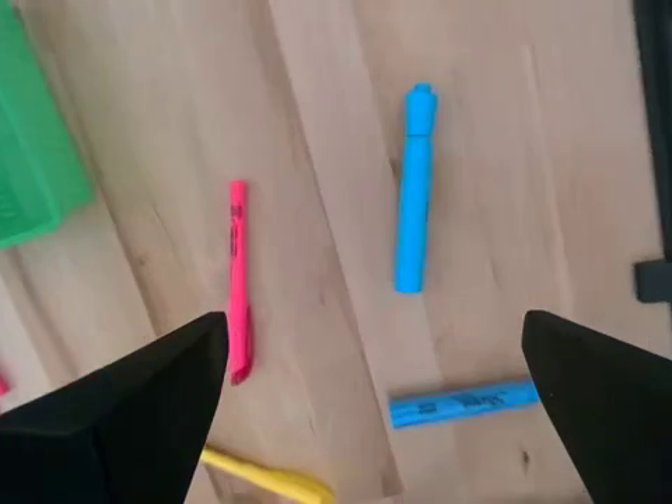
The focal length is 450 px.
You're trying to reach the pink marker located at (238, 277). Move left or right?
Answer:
left
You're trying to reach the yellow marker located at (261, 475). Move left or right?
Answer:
left
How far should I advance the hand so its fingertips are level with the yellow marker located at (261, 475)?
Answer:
15.5 centimeters
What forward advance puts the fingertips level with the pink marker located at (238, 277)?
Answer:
17.5 centimeters
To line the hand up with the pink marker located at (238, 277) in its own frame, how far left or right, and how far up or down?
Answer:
7.6 centimeters left; 5.8 centimeters down
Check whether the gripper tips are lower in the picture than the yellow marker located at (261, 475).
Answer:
no
